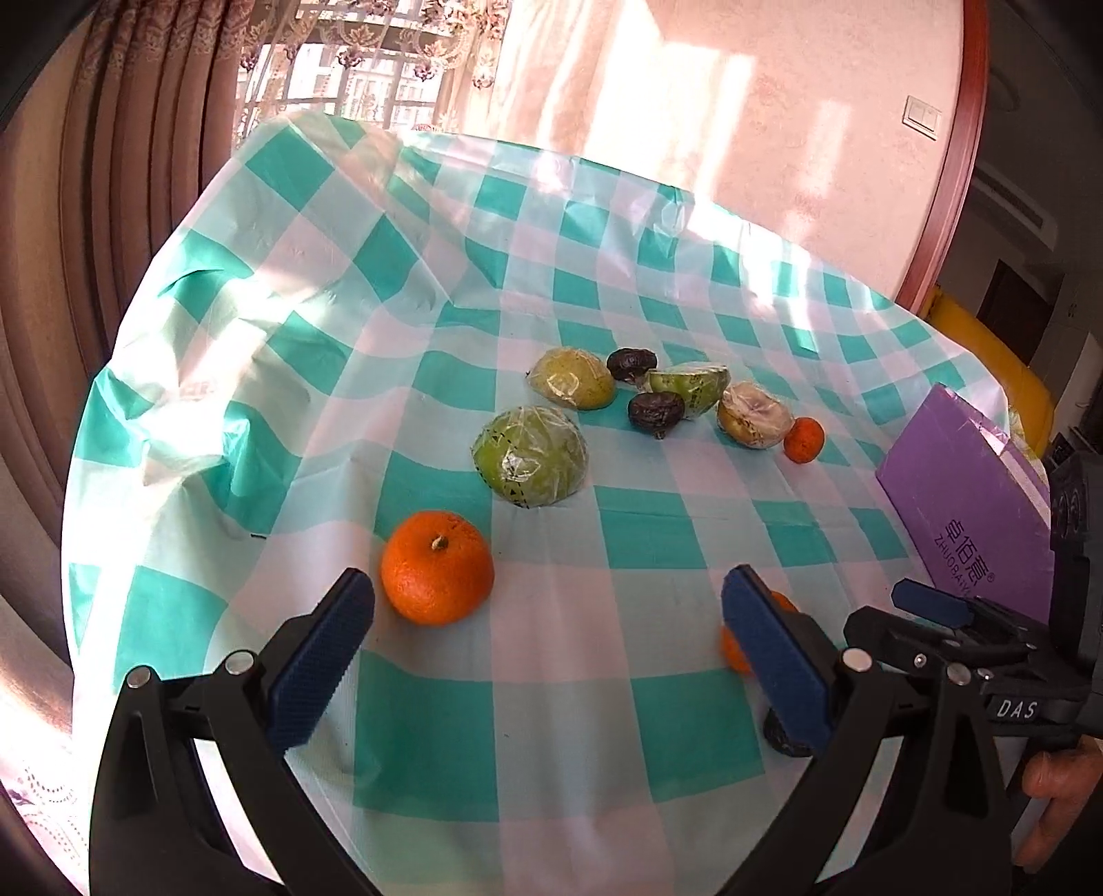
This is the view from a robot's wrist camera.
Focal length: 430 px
A person stands across from the camera looking straight at it. To that person, is the small orange located at 438,564 on the right or left side of the green round fruit located at 698,380? -> Right
Suppose a robot labels objects in order along a horizontal pass, and the plastic-wrapped green fruit located at 530,452 gets an earlier label than the green round fruit located at 698,380. Did it start at the right or left? -> Left
If the gripper ignored the item closer to the image's bottom edge, which of the green round fruit located at 698,380 or the small orange located at 438,564 would it pick? -> The green round fruit
